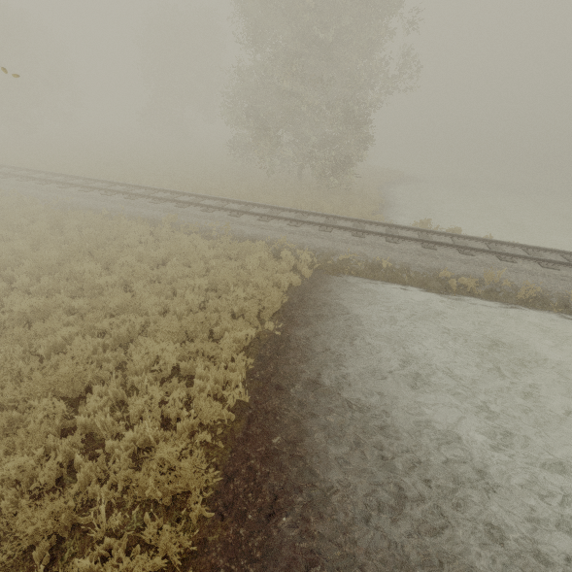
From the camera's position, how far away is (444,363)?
25.3 feet

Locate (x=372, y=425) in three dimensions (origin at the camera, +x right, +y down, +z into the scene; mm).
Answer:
(1603, 2600, 5875)

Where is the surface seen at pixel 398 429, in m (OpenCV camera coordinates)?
(2.09, 2.67, 5.87)

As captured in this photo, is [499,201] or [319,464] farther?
[499,201]

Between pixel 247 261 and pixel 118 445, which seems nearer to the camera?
pixel 118 445

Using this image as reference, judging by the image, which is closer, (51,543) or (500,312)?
(51,543)

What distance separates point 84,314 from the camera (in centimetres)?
778

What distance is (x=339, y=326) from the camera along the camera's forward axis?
8.52 metres

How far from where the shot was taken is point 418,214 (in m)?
20.7

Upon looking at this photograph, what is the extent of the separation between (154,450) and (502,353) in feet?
28.3

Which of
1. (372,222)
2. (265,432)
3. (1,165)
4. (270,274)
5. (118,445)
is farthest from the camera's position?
(1,165)

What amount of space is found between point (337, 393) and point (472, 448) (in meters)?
2.52

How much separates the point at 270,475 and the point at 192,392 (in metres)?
2.10

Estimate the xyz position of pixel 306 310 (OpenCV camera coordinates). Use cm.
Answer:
(58, 70, 904)

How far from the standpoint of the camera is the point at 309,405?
6090mm

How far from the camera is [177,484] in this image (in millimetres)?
4569

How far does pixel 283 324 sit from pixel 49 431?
515 cm

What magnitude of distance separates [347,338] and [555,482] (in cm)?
447

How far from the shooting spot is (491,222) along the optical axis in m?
21.0

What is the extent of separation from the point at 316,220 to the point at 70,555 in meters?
13.1

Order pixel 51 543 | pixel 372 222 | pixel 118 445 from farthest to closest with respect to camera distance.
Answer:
pixel 372 222
pixel 118 445
pixel 51 543
